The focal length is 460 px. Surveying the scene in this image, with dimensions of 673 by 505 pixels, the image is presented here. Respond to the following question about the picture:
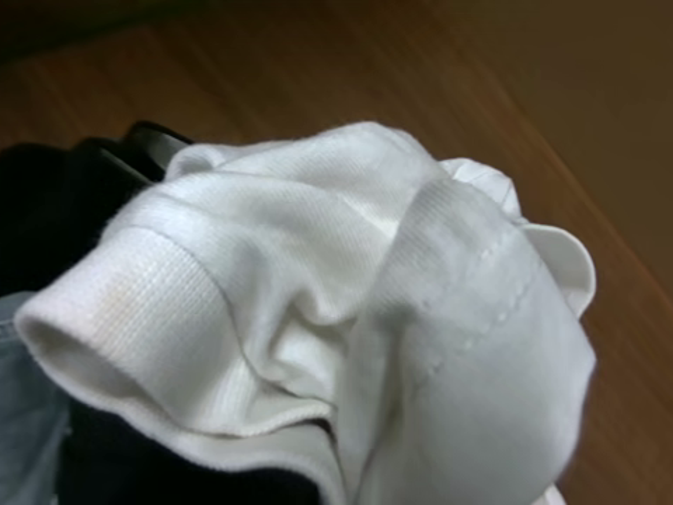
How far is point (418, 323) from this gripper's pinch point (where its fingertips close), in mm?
38

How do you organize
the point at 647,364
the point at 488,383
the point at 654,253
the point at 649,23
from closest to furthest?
the point at 488,383 < the point at 649,23 < the point at 647,364 < the point at 654,253

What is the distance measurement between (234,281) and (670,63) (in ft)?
1.36

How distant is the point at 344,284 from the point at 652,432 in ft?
1.40

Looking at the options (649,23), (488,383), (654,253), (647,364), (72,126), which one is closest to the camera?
(488,383)

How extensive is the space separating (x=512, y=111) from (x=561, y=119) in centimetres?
4.8

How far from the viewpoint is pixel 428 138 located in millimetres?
407

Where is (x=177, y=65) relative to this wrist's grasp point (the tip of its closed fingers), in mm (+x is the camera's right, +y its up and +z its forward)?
(-125, 177, 257)

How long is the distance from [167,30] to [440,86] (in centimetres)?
24.4

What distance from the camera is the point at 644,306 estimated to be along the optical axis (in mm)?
423

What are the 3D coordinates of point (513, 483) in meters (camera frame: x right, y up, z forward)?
(0.026, -0.033, 0.064)

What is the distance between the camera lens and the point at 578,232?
428 mm

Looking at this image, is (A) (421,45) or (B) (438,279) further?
(A) (421,45)

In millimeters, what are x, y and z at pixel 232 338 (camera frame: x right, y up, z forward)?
(-18, -15, 80)

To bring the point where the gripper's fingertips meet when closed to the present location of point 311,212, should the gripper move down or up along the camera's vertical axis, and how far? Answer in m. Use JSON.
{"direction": "up", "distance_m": 0.041}

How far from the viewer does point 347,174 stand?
9.2 centimetres

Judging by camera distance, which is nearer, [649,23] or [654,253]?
[649,23]

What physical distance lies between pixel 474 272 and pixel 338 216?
3.0 centimetres

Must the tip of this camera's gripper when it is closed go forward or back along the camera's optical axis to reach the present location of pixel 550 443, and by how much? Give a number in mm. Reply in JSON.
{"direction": "back", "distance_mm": 31}

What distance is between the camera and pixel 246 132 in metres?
0.35

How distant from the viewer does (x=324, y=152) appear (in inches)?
3.58

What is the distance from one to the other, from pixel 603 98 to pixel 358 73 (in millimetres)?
221

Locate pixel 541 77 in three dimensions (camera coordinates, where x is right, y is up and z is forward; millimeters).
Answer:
(198, 168, 426)

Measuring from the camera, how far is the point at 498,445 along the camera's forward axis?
2.52 inches

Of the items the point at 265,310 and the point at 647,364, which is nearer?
the point at 265,310

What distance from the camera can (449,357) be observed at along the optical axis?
0.213ft

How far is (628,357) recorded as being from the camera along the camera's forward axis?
397 mm
